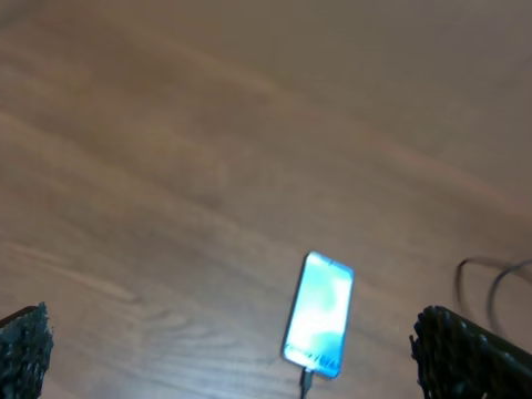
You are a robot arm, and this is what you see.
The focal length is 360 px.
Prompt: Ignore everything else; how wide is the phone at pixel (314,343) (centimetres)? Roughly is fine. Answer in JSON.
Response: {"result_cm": 8}

